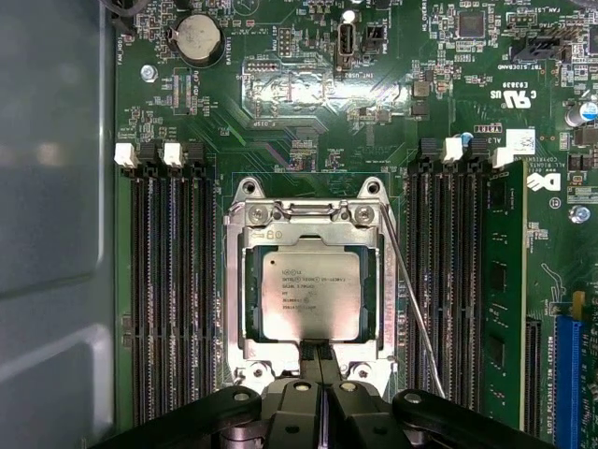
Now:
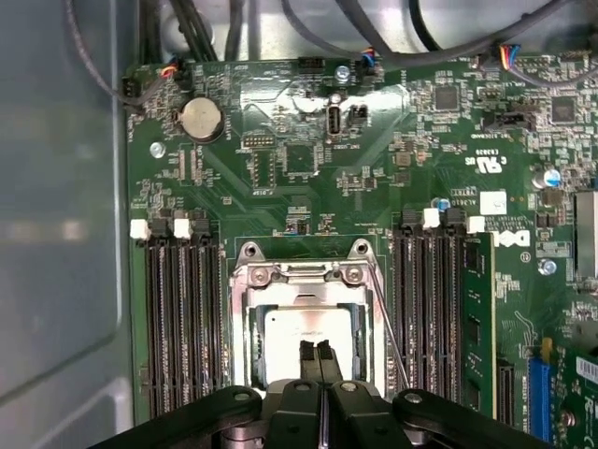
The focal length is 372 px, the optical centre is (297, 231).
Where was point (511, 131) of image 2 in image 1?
[543, 62]
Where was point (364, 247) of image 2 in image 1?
[376, 186]
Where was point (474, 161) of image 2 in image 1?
[500, 95]
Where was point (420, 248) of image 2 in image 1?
[439, 188]
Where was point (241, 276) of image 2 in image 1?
[238, 214]
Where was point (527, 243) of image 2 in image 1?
[557, 187]
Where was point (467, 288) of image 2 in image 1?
[491, 232]
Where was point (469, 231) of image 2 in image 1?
[496, 165]
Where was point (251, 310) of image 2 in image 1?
[248, 251]
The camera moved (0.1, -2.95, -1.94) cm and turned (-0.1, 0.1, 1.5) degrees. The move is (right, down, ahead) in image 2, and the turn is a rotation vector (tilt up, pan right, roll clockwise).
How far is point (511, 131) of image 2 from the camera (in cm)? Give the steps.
Match in image 1: (543, 62)
Lens distortion: small
Corrected for the turn = (543, 62) rotated by (0.1, -0.1, -1.5) degrees = (538, 55)
Disparity in y = 55 - 131 = -76 px
Pixels from centre = 55 - 231 = -176 px
Depth = (focal length * move down - pixels from centre * move ahead) / disparity = (372 * (-2.95) - (-176) * (-1.94)) / (-76) = (-1097.4 - 341.44) / (-76) = -1438.84 / (-76) = 18.9 cm
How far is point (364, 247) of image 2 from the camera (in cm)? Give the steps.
Match in image 1: (376, 186)
Lens distortion: small
Corrected for the turn = (376, 186) rotated by (0.1, -0.1, -1.5) degrees = (374, 183)
Disparity in y = 183 - 247 = -64 px
Pixels from centre = 183 - 231 = -48 px
Depth = (focal length * move down - pixels from centre * move ahead) / disparity = (372 * (-2.95) - (-48) * (-1.94)) / (-64) = (-1097.4 - 93.12) / (-64) = -1190.52 / (-64) = 18.6 cm
